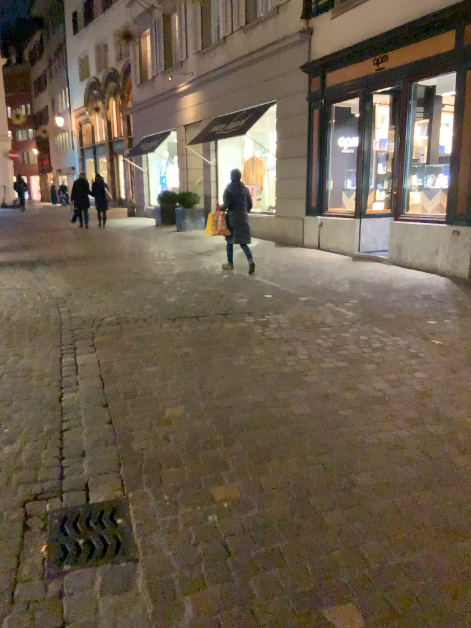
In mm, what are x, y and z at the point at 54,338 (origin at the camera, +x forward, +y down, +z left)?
(4383, 263, 1510)

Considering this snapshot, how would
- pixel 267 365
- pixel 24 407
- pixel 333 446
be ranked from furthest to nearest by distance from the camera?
pixel 267 365 > pixel 24 407 > pixel 333 446

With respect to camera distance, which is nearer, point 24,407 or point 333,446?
point 333,446

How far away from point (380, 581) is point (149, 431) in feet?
4.71

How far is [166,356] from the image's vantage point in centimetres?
392

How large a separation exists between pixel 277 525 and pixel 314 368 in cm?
175

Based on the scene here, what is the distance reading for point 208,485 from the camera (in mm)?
2301

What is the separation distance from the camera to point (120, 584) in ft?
5.82

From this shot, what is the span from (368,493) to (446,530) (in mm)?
336

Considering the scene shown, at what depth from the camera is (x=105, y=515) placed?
2.17m

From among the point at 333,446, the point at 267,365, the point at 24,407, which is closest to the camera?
the point at 333,446

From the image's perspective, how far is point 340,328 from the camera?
4.57m

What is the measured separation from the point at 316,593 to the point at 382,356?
247 centimetres

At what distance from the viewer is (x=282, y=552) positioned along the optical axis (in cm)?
187

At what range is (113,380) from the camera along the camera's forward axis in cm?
348

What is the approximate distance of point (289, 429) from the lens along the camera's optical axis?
2.80 metres

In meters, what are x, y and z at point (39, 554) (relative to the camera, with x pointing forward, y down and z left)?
(1.91, 0.90, 0.71)

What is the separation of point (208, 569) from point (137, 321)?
3.21 meters

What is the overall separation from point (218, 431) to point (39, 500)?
94cm

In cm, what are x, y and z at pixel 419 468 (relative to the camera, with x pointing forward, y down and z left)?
(242, 75, -86)

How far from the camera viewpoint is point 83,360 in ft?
12.6
